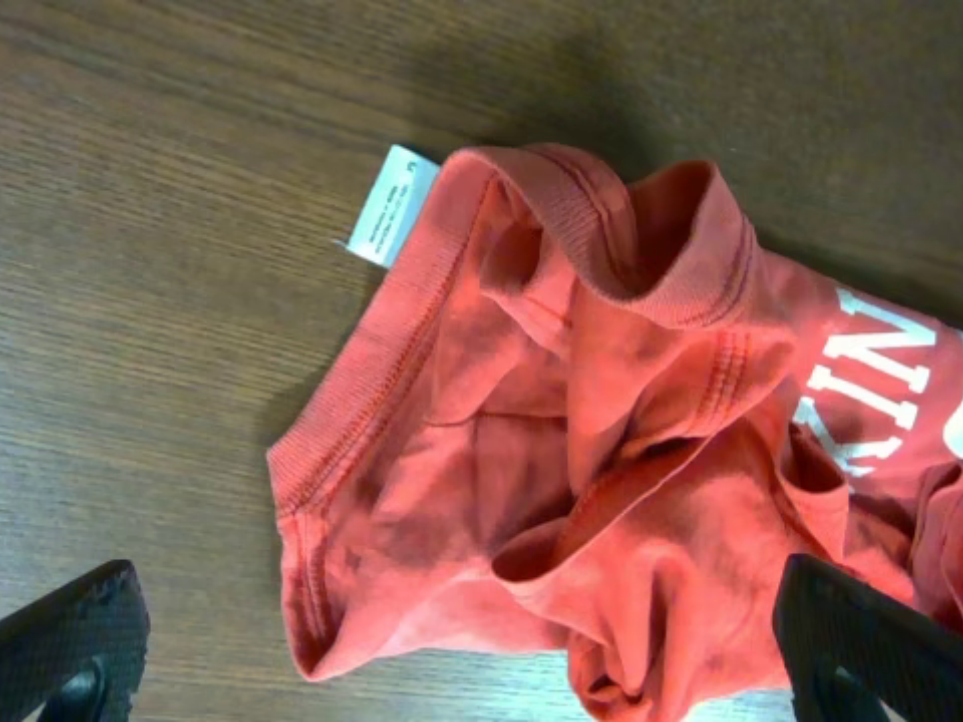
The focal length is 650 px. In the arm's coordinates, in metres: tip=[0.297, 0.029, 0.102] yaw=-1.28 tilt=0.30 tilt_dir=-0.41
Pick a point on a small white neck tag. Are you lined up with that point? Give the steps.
Small white neck tag: at (386, 203)
Where the gripper would land: (393, 391)
Error right in the picture ≈ -0.001 m
Error up in the picture ≈ 0.056 m
Picture right, in the arm's axes = (cos(yaw), sin(yaw)) = (cos(-1.28), sin(-1.28)) = (0.287, -0.958)
Picture up, in the arm's axes = (-sin(yaw), cos(yaw)) = (0.958, 0.287)
Move = error right * picture right + error up * picture up = -0.001 * (0.287, -0.958) + 0.056 * (0.958, 0.287) = (0.053, 0.017) m
Goal = tip + move = (0.297, 0.029) + (0.053, 0.017) = (0.350, 0.046) m
Distance to move = sqrt(0.053^2 + 0.017^2) = 0.056 m
Lined up (within 0.02 m)? 0.056 >= 0.02, so no
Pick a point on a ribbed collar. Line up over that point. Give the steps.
Ribbed collar: at (624, 221)
Where the gripper would land: (393, 391)
Error right in the picture ≈ 0.055 m
Error up in the picture ≈ 0.052 m
Picture right, in the arm's axes = (cos(yaw), sin(yaw)) = (cos(-1.28), sin(-1.28)) = (0.287, -0.958)
Picture up, in the arm's axes = (-sin(yaw), cos(yaw)) = (0.958, 0.287)
Move = error right * picture right + error up * picture up = 0.055 * (0.287, -0.958) + 0.052 * (0.958, 0.287) = (0.066, -0.038) m
Goal = tip + move = (0.297, 0.029) + (0.066, -0.038) = (0.363, -0.009) m
Distance to move = sqrt(0.066^2 + (-0.038)^2) = 0.076 m
Lined up to begin with (within 0.02 m)? 0.076 >= 0.02, so no
